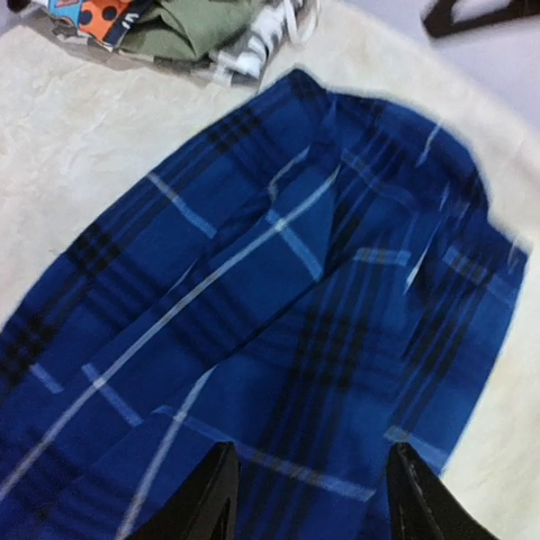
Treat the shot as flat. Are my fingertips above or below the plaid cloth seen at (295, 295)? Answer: below
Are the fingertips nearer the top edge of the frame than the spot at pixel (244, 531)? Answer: yes
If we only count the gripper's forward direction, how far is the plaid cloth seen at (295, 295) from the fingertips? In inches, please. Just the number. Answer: 4.7
